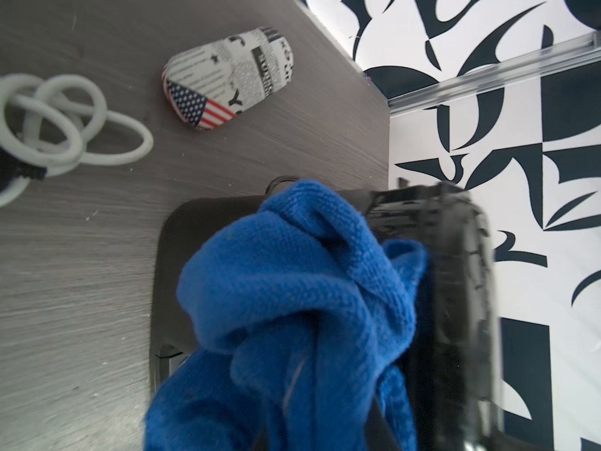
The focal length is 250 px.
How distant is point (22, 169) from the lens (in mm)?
154

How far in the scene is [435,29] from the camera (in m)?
0.438

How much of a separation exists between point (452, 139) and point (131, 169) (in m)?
0.629

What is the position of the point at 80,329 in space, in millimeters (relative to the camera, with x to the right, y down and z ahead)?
(-156, 69, 196)

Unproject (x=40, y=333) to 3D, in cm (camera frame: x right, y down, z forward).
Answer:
(-17.0, 6.6, 18.2)

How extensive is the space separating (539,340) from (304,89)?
1.967ft

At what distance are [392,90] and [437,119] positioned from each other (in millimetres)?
132

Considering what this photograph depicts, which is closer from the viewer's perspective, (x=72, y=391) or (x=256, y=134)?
(x=72, y=391)

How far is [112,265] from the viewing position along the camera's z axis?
209 mm

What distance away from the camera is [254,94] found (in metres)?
0.268

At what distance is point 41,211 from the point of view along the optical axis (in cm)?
18.0

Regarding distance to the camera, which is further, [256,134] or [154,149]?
[256,134]

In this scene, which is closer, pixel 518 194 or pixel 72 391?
pixel 72 391

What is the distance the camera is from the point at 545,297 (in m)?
0.445

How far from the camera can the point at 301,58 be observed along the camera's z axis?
37.6cm

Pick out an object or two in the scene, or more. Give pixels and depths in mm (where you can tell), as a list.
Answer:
- bunched blue cloth (303,292)
- newspaper-print pouch (228,78): 240 mm
- white cable (49,117)

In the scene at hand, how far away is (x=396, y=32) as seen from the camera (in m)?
0.451

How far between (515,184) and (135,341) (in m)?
0.657
